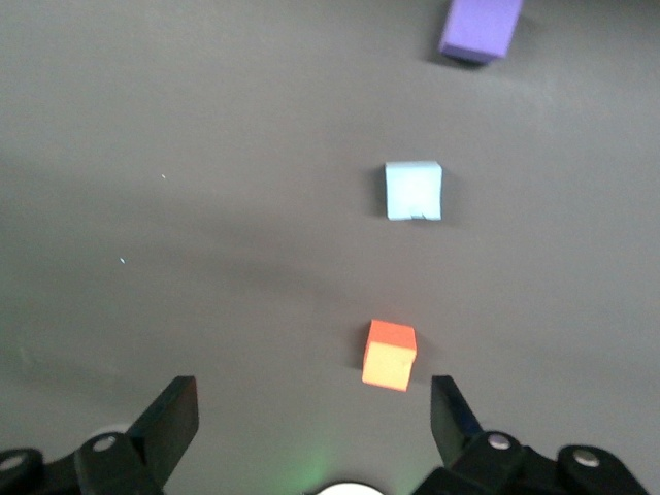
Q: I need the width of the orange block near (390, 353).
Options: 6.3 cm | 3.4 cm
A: 6.3 cm
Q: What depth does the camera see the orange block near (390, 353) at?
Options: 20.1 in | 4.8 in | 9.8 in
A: 20.1 in
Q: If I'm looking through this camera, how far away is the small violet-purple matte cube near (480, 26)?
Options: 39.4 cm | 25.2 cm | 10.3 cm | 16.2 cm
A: 39.4 cm
